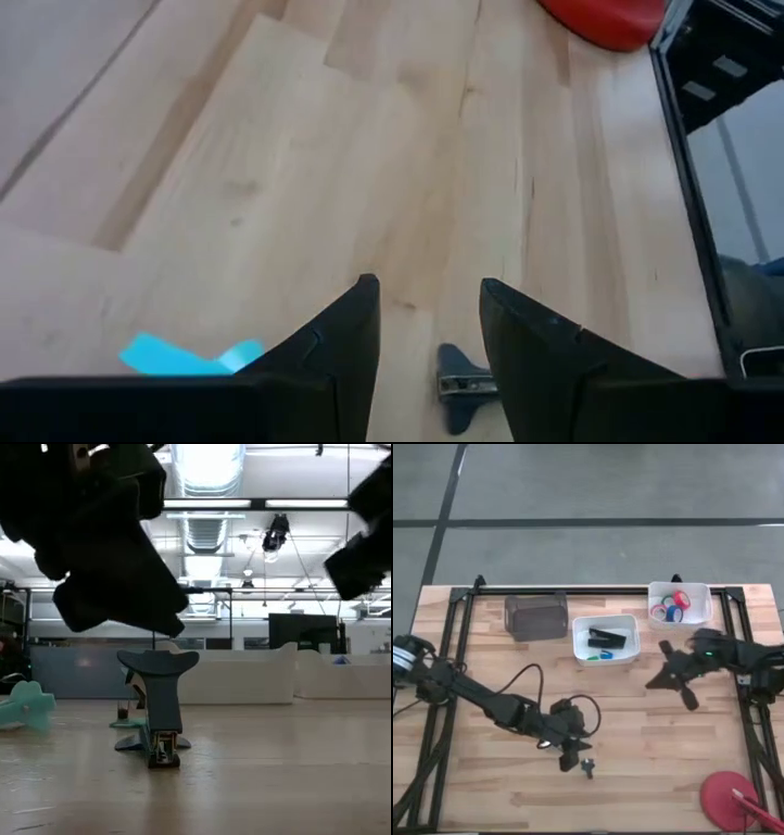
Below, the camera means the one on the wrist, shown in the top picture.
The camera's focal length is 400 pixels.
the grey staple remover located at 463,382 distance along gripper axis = 2.4 in
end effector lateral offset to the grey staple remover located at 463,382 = right by 0.9 in
